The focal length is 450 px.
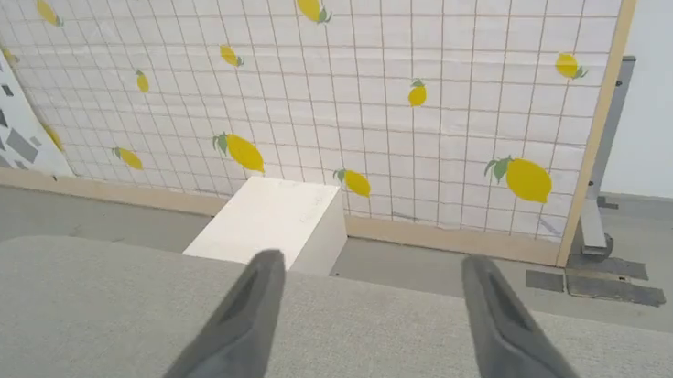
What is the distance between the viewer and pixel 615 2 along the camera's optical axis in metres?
0.605

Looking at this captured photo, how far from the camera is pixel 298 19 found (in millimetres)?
782

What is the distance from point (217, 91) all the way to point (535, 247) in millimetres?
696

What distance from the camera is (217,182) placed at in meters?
1.080

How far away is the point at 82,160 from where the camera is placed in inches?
47.67

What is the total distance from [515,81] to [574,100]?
0.093m

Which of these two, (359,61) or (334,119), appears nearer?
(359,61)

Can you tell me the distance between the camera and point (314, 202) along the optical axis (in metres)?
0.918

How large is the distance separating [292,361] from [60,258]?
333 millimetres

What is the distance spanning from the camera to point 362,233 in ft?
3.304

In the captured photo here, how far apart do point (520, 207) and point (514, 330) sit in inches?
31.78

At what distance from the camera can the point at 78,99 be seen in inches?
42.50

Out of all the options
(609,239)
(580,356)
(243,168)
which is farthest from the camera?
(243,168)

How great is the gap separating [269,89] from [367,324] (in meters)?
0.598

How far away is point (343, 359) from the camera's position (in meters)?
0.356

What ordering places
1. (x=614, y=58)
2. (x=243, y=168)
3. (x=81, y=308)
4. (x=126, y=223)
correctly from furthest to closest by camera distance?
(x=126, y=223) > (x=243, y=168) > (x=614, y=58) > (x=81, y=308)

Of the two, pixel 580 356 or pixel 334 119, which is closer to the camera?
pixel 580 356

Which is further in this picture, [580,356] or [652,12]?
[652,12]

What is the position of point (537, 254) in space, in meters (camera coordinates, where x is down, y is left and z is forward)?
(0.130, -0.398, 0.869)

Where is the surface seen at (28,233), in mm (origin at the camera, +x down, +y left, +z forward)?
(119, 805, 1211)

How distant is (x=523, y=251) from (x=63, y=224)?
3.745 ft

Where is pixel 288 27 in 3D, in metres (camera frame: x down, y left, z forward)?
(-0.274, 0.078, 0.796)

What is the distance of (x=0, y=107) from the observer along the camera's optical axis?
119.1cm
